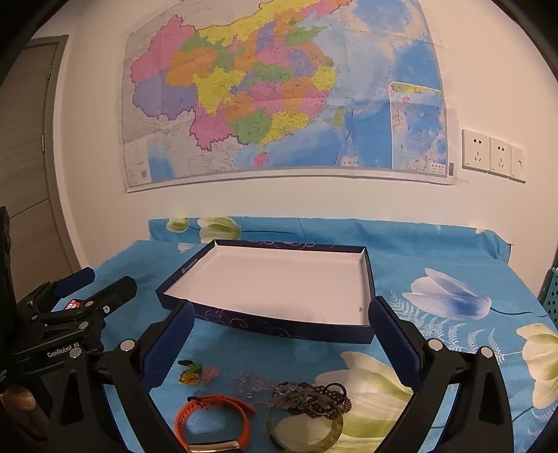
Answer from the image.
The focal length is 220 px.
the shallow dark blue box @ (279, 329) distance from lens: 22.4 cm.
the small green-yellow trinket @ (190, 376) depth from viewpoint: 17.2 cm.
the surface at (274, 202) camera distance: 47.1 cm.
